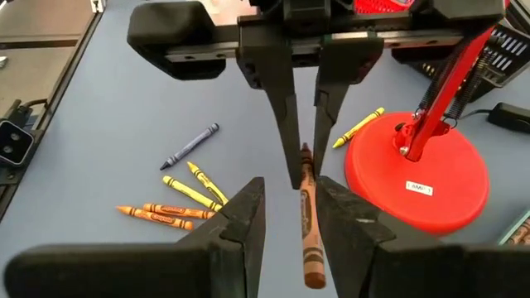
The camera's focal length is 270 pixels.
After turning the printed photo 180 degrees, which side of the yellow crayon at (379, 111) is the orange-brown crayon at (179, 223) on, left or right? Right.
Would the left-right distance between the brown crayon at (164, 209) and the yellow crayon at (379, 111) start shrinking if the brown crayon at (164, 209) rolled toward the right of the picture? Yes.
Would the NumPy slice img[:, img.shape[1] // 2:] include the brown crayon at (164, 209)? No.
